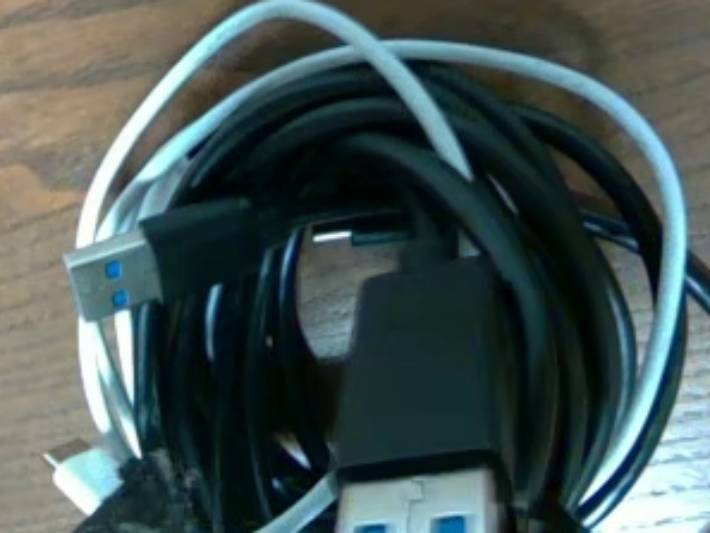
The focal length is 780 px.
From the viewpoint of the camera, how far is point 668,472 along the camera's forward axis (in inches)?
5.89

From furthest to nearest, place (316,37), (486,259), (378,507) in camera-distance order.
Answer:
(316,37) > (486,259) > (378,507)

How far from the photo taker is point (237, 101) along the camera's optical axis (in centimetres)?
14.2

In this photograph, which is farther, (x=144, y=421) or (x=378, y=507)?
(x=144, y=421)

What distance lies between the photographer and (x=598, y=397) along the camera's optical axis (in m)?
0.130

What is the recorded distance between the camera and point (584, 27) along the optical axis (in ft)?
0.458

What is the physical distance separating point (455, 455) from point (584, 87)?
0.074 meters

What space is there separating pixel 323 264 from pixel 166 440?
1.76 inches

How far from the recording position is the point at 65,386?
0.166 metres

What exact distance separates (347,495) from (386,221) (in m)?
0.062

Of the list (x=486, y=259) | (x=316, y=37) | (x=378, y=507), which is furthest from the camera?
(x=316, y=37)

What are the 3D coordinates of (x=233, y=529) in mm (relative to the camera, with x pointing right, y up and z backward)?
(-21, -46, -134)

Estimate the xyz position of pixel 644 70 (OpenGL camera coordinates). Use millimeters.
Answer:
(51, 35, -139)

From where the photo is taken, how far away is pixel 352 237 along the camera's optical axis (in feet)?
0.481

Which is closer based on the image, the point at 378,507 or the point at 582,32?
the point at 378,507

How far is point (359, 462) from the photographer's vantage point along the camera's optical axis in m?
0.093

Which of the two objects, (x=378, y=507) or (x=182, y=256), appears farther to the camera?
(x=182, y=256)

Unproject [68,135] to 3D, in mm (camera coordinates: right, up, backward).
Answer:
(-60, 27, -157)

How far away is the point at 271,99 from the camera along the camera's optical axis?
13.7cm

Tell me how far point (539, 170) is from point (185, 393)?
72mm

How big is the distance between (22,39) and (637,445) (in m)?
0.143

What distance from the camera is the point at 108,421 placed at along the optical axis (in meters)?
0.150

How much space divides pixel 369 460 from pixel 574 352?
4.9 cm
